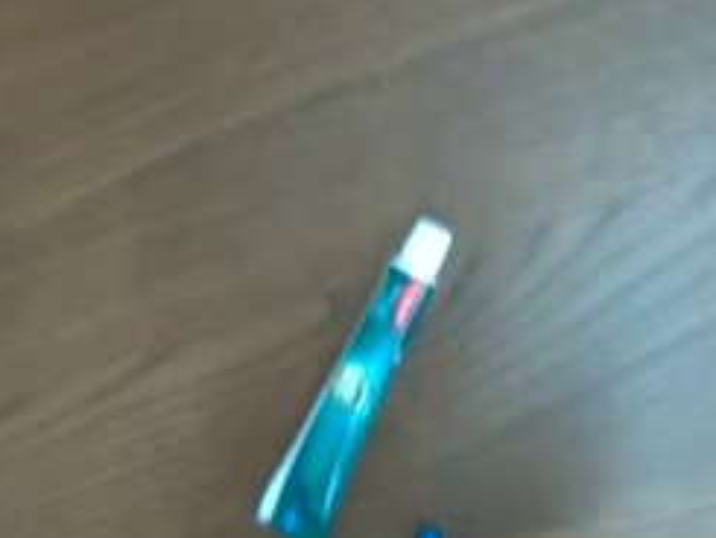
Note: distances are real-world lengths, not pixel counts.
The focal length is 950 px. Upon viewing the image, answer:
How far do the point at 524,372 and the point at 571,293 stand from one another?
1.56 inches

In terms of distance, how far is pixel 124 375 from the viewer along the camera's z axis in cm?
43.3

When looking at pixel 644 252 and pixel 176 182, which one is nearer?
pixel 644 252

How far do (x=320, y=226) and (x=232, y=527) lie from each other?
0.453ft

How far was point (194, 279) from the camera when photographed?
432 millimetres

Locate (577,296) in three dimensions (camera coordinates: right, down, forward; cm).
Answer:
(9.5, 1.2, 40.5)

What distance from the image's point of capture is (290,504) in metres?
0.408

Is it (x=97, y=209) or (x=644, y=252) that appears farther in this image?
(x=97, y=209)

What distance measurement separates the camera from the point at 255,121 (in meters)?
0.435

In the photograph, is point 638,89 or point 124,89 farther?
point 124,89

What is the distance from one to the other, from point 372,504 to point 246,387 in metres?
0.075

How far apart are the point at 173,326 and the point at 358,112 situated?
126 mm

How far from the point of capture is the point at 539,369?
0.404 m

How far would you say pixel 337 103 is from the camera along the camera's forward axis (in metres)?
0.430

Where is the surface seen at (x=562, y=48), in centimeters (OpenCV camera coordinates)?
(9.1, -9.7, 41.7)

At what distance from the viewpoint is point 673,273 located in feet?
1.310

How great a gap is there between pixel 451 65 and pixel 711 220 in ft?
0.434

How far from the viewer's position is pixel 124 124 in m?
0.445

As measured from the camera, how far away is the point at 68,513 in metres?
0.431

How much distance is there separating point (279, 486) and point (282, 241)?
0.353ft

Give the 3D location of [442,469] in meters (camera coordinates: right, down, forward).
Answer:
(0.037, 0.086, 0.406)
